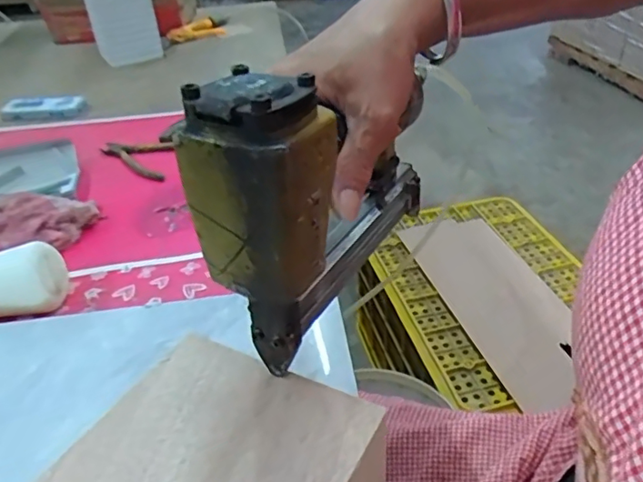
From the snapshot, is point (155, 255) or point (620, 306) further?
point (155, 255)

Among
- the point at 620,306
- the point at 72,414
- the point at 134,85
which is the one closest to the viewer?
the point at 620,306

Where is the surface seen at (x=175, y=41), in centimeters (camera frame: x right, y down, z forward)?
(-33.9, -46.4, 131.9)

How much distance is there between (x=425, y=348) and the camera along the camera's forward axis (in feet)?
3.23

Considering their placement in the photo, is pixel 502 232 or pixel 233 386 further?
pixel 502 232

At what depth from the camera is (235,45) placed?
1.30m

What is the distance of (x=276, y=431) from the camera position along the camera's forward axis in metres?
0.30

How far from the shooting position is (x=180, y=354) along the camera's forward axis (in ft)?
1.16

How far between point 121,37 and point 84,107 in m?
0.27

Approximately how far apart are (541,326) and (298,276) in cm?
83.9

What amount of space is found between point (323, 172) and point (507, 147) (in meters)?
2.31

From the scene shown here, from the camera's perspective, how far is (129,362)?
0.46m

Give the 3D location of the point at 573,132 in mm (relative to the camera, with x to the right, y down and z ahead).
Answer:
(1107, -477, 2414)

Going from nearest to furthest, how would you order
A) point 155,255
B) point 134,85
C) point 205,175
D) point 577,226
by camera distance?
point 205,175
point 155,255
point 134,85
point 577,226

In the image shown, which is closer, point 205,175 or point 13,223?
point 205,175

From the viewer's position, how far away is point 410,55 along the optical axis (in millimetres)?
310

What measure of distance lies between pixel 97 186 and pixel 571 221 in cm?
164.9

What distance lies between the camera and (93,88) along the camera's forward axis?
1.07 m

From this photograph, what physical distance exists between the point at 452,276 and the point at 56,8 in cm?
105.2

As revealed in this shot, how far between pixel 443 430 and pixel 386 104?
301mm

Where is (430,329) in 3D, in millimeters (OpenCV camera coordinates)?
(201, 163, 1020)

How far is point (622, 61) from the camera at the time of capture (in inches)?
98.96

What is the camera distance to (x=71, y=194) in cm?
70.9
